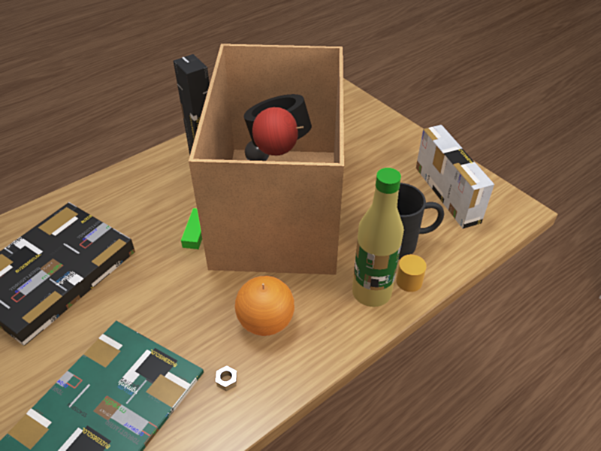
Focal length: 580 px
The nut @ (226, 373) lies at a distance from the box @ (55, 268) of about 311 mm.
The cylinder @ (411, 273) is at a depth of 850 mm.
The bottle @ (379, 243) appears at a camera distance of 758 mm.
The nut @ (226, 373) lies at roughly 775 mm from the camera.
